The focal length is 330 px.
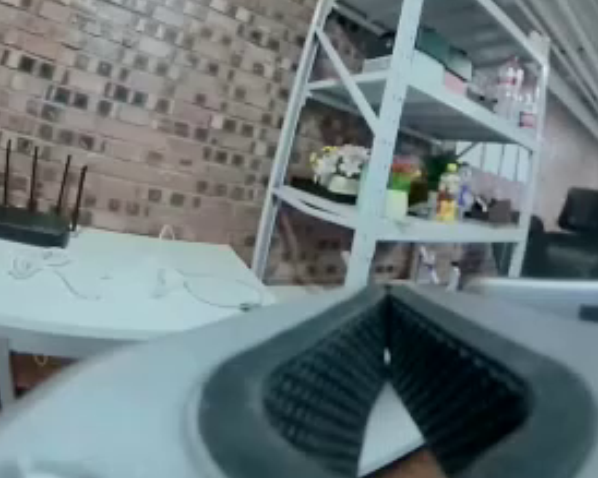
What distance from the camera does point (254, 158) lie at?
4.138 feet

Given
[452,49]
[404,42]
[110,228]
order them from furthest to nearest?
1. [110,228]
2. [452,49]
3. [404,42]

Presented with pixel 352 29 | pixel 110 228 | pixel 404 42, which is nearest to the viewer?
pixel 404 42

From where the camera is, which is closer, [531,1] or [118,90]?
[118,90]

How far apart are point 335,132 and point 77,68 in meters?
1.02

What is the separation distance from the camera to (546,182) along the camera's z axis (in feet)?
9.02

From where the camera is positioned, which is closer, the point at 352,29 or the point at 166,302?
the point at 166,302

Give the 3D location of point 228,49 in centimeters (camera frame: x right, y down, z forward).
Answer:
(-28.9, -67.1, 107.0)

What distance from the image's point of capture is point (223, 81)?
3.636 feet

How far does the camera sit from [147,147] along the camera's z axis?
1076 mm

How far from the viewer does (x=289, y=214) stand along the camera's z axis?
1403 mm

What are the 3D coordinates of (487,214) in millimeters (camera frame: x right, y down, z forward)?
(751, -61, 1198)

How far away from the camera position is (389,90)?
736 mm

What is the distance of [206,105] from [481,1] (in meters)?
1.06

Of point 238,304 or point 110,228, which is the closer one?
point 238,304

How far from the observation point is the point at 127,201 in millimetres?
1107

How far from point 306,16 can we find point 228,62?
1.321 ft

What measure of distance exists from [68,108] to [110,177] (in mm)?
260

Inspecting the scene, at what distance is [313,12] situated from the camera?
114.6 centimetres

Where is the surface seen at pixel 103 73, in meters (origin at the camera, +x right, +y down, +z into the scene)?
(-0.662, -0.484, 0.931)

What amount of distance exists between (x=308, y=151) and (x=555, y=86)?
9.183 ft

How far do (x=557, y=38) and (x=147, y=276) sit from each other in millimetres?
2870

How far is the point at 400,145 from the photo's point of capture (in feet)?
5.08
